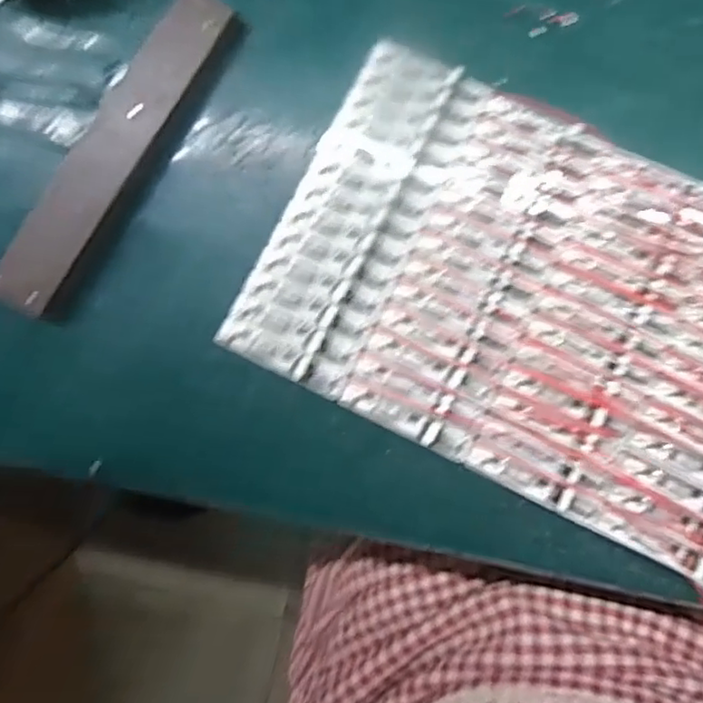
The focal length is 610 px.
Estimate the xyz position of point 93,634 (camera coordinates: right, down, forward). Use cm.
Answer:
(-39.3, 43.2, 114.2)

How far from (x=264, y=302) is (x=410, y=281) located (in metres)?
0.081

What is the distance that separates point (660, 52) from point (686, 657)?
1.207 ft

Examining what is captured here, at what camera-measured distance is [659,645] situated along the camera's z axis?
1.225ft

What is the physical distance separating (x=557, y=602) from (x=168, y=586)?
937 millimetres

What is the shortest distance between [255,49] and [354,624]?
383mm

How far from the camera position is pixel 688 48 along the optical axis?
1.065 ft

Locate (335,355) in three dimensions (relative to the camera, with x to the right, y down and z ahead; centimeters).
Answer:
(-0.7, 0.0, 33.8)

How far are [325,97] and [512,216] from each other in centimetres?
13.3

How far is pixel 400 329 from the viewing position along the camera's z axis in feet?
1.100

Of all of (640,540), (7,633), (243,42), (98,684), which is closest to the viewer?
(640,540)

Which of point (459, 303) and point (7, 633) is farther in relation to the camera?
point (7, 633)

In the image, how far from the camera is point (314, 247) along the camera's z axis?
338 millimetres

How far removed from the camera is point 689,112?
338 mm

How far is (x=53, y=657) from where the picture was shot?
1.114 meters

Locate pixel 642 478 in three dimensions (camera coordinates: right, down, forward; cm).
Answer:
(15.4, 6.6, 31.5)

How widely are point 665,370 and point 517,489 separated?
0.332ft

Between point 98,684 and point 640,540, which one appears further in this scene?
point 98,684

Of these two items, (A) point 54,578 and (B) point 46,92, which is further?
(A) point 54,578

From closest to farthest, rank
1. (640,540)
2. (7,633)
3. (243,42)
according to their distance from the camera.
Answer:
(640,540) → (243,42) → (7,633)

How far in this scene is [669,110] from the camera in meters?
0.342

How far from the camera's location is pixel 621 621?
14.74 inches

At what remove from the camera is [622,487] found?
319mm
